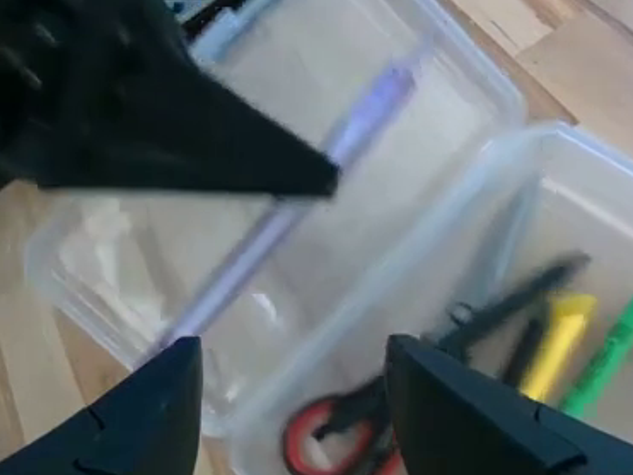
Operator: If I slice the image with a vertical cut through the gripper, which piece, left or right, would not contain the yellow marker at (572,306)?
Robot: Left.
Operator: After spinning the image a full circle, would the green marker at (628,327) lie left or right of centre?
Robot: Right.
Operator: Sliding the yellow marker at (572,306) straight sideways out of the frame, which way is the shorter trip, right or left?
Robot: Right.
